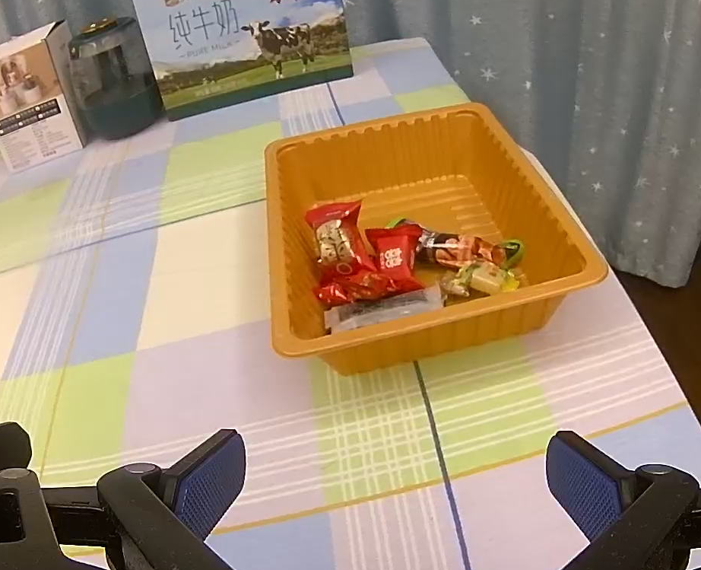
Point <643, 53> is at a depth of 1.027 meters.
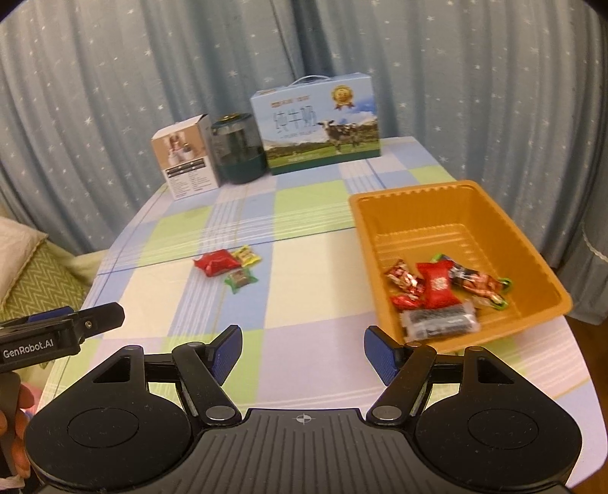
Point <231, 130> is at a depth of 0.596 meters.
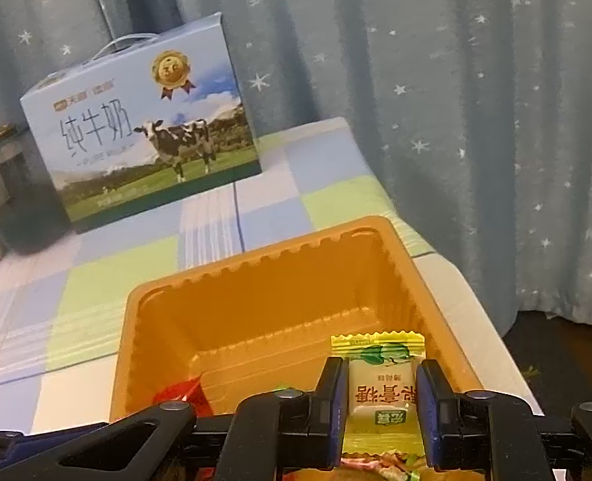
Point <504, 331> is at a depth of 1.253 meters.
